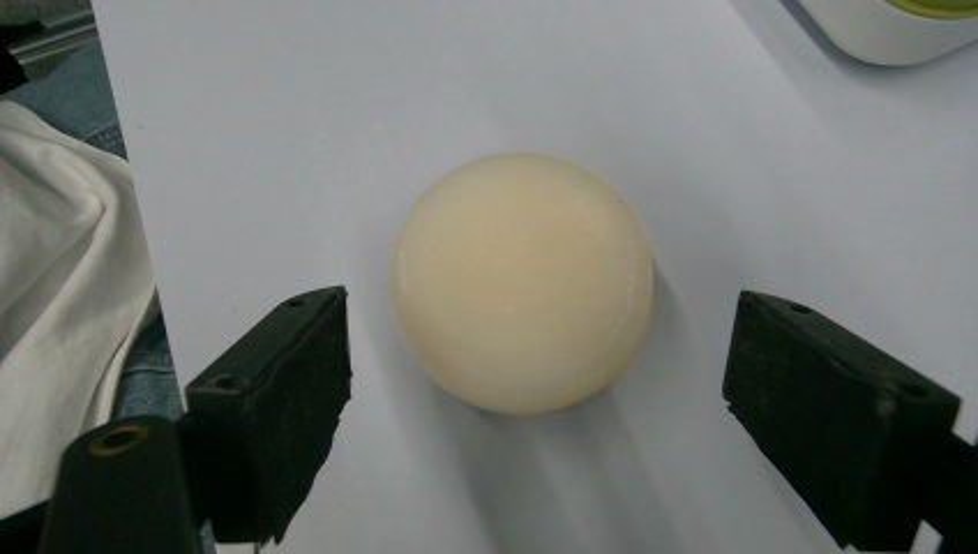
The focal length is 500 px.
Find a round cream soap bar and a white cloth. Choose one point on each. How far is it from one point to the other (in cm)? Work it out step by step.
Round cream soap bar: pixel (522, 280), depth: about 11.5 cm
White cloth: pixel (58, 289), depth: about 24.5 cm
Offset across the image: about 21.9 cm
Depth offset = 24.5 - 11.5 = 13.0 cm
Distance = sqrt(offset across the image^2 + depth offset^2) = sqrt(21.9^2 + 13.0^2) = 25.5 cm
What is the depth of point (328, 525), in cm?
13.7
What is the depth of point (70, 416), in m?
0.23
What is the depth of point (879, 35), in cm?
15.1
